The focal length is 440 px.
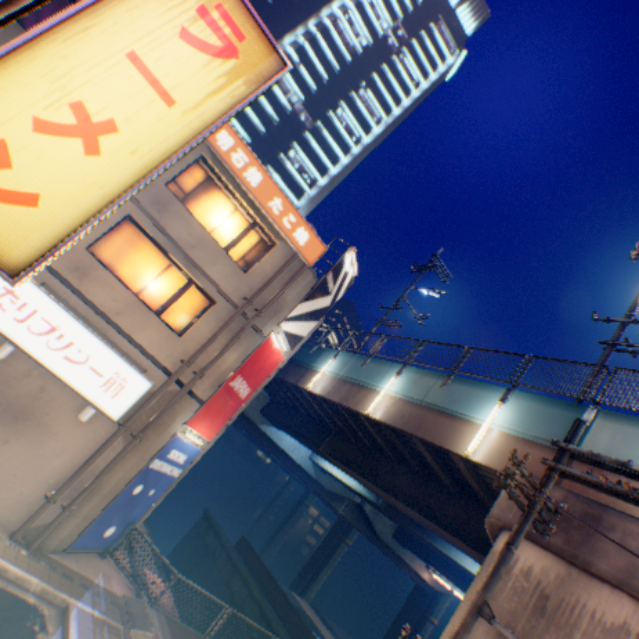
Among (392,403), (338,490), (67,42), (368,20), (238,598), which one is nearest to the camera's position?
(67,42)

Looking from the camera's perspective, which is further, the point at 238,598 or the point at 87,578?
the point at 238,598

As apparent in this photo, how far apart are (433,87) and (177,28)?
58.5m

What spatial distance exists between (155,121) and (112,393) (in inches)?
433

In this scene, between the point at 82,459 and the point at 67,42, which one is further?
the point at 82,459

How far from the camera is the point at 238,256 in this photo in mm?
15674

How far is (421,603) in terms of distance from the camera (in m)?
41.1

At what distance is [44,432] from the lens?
12791 mm

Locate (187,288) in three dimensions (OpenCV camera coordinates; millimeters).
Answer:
(-4193, -999, 14465)

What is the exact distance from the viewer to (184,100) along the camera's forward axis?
13.9ft

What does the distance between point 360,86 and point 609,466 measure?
5064 centimetres

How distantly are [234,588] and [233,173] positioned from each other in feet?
80.0

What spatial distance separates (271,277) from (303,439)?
1273 cm

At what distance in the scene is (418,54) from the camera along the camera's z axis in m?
52.7

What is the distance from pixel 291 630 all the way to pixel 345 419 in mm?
11090

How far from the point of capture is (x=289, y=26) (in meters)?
45.0

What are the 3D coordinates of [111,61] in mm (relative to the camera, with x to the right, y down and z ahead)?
(-1791, -2237, 3937)

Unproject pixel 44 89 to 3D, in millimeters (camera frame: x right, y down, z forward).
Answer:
(-2223, -1876, 3730)

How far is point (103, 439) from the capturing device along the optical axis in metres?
13.5

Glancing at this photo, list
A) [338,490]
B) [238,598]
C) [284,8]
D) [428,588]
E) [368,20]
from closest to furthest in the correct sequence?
[238,598] → [338,490] → [428,588] → [284,8] → [368,20]

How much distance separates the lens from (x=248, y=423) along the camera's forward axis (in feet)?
105

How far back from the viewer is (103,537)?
14826 millimetres

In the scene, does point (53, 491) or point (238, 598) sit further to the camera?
point (238, 598)
